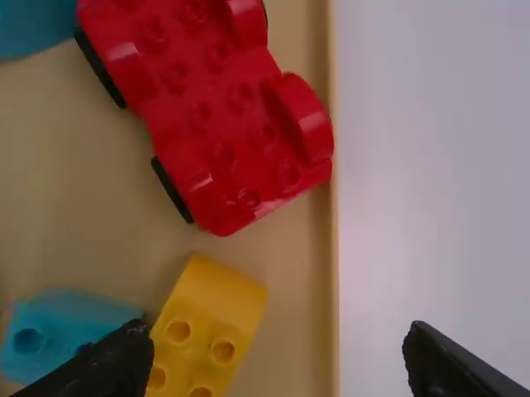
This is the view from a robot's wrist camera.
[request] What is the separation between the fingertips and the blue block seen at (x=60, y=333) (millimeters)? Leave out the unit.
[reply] 68
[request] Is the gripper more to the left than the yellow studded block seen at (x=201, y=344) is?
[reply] Nope.
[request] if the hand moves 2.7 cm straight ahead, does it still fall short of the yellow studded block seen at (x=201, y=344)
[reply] Nope.
